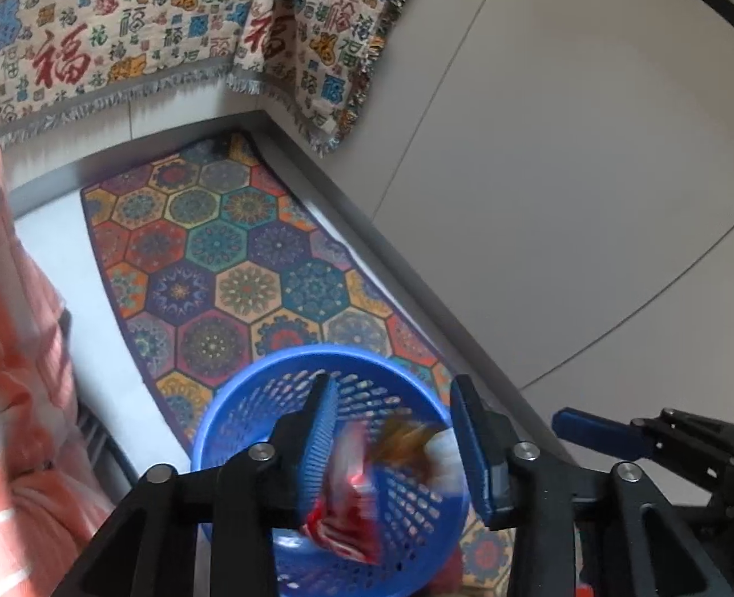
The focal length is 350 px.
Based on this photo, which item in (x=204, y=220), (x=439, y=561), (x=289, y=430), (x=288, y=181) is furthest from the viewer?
(x=288, y=181)

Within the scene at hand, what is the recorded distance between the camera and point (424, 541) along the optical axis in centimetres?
29.6

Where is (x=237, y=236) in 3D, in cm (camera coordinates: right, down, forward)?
(-27.0, -12.7, 69.7)

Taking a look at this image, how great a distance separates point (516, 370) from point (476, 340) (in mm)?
91

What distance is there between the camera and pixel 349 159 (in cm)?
66.2

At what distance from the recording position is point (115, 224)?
608mm

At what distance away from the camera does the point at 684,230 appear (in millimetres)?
281

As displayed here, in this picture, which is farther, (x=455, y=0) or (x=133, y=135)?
(x=133, y=135)

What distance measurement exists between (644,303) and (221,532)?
48.6 cm

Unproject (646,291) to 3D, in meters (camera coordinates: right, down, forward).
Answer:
(0.349, -0.008, 0.346)

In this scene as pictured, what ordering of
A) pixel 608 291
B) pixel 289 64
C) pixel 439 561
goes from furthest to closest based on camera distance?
pixel 289 64, pixel 608 291, pixel 439 561

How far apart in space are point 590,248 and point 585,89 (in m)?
0.20

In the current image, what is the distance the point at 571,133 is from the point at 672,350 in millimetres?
313

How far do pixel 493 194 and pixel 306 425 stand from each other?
46.6 cm

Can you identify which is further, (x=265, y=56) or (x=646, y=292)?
(x=265, y=56)

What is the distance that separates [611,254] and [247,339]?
571 mm

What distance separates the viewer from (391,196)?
2.042 ft

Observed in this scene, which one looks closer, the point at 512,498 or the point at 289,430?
the point at 512,498

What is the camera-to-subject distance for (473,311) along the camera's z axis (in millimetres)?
589

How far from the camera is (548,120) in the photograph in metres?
0.36

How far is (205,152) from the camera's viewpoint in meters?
0.80

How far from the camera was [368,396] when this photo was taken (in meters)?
0.40

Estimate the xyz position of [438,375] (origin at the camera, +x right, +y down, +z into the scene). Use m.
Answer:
(0.137, 0.148, 0.669)
